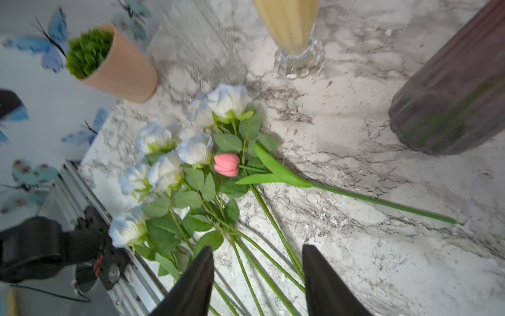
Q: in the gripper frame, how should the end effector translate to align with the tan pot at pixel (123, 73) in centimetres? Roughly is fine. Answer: 28 to the left, 7 up
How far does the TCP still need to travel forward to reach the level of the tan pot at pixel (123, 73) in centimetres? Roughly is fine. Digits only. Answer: 34
